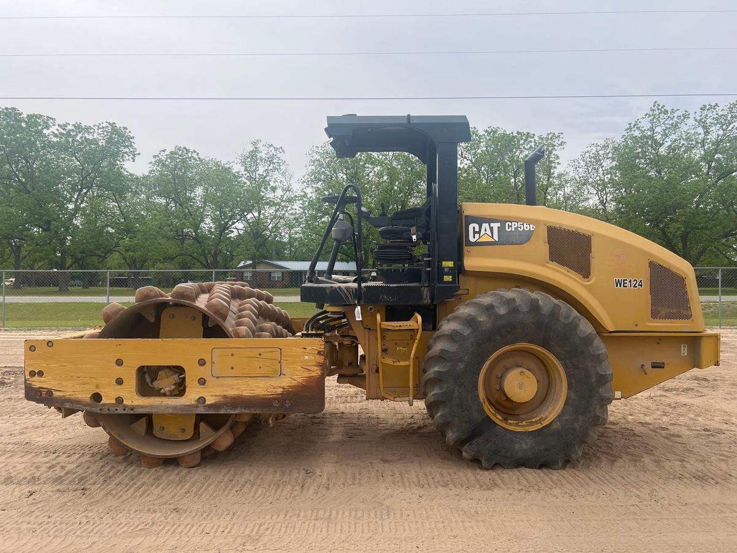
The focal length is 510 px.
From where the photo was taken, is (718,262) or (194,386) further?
(718,262)

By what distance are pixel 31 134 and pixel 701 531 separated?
140 ft

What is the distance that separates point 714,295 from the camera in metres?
17.8

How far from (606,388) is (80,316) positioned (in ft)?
52.8

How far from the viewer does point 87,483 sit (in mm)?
3793

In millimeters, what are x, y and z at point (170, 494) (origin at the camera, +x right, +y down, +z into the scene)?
(-1381, 1522, 3582)

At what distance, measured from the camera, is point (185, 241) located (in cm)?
3744

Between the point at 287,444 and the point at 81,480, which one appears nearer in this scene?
the point at 81,480

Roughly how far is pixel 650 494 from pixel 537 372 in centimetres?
111

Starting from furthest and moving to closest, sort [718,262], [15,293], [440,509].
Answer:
[718,262], [15,293], [440,509]

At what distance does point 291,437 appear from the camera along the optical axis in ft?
15.7

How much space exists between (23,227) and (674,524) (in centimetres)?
3970

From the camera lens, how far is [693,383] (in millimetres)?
7254

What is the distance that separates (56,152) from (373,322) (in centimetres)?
3954

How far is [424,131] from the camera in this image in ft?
14.0

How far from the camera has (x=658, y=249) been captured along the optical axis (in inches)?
173

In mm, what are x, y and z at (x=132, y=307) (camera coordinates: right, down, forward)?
(-1826, 240, 3982)

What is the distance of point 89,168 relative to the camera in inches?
1449

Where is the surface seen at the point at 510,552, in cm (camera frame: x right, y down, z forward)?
(79, 154, 288)

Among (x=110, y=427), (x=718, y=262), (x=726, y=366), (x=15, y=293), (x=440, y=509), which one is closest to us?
(x=440, y=509)

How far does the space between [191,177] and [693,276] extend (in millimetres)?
40294

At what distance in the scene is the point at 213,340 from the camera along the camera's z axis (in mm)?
3855

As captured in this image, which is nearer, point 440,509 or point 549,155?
point 440,509
